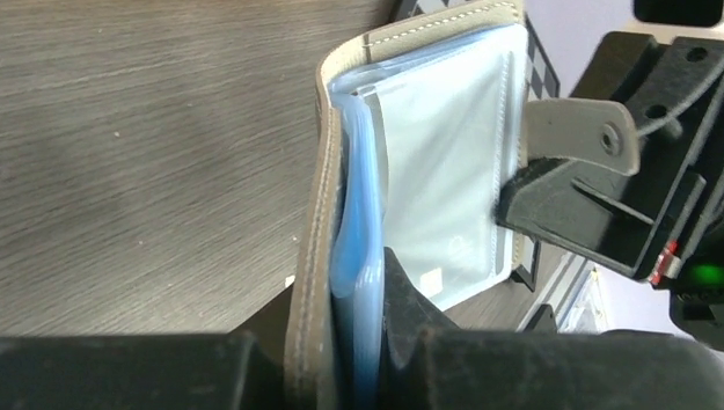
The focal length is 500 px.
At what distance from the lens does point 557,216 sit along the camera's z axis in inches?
7.33

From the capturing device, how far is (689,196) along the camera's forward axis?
197 mm

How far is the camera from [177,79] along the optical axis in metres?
0.263

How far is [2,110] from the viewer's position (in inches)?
7.94

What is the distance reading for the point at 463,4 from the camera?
142 mm

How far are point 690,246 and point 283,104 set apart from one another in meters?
0.233

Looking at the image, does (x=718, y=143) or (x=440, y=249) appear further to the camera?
(x=718, y=143)

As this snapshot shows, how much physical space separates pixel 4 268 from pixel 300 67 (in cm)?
20.6

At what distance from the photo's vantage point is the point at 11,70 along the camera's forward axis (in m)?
0.205

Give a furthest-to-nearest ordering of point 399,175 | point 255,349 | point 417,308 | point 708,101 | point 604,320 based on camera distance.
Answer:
point 604,320 → point 708,101 → point 399,175 → point 417,308 → point 255,349

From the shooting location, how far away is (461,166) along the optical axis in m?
0.155

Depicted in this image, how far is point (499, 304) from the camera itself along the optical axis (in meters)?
0.519

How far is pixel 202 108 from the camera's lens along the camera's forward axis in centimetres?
27.3

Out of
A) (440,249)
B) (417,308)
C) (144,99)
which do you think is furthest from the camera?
(144,99)

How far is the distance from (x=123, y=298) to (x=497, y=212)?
0.568ft

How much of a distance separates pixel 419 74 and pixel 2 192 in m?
0.176

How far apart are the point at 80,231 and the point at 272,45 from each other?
6.43 inches

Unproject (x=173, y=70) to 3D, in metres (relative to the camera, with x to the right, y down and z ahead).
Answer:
(-0.100, -0.072, 0.262)

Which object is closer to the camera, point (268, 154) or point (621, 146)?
point (621, 146)

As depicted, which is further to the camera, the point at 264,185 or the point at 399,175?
the point at 264,185

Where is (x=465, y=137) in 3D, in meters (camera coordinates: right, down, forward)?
(0.031, -0.021, 0.151)

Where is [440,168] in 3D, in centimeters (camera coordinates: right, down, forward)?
(2.4, -1.1, 15.1)

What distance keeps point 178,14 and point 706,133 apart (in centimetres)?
25.9
